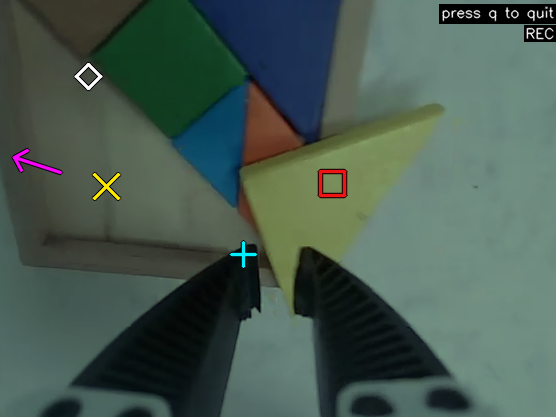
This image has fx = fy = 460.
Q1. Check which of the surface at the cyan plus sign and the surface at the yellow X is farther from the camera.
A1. The surface at the yellow X

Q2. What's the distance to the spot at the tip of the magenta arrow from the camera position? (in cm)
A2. ~16.6 cm

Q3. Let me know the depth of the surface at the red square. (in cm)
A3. ~16.6 cm

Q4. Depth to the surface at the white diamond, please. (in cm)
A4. ~15.2 cm

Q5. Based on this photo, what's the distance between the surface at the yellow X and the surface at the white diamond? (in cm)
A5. ~4.2 cm

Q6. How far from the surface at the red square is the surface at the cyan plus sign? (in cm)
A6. ~5.4 cm

